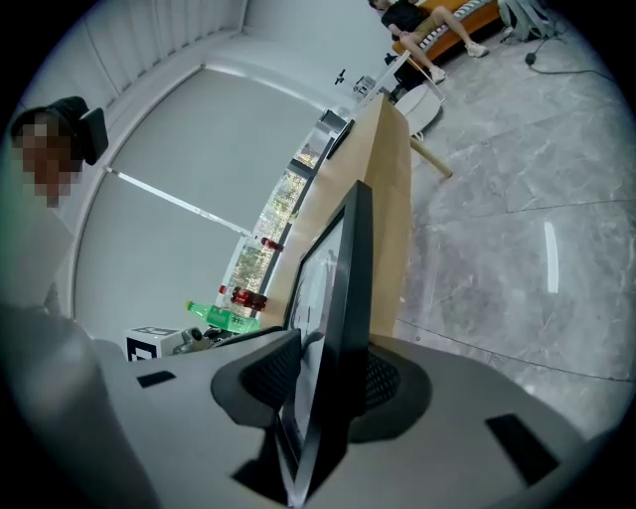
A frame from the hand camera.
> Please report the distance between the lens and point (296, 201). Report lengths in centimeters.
148.3 cm
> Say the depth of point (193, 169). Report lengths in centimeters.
99.4 cm
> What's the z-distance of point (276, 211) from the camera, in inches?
57.0 in
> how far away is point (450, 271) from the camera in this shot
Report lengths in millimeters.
413 mm
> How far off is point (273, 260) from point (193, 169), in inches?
45.2 in
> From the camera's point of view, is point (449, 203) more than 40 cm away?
Yep
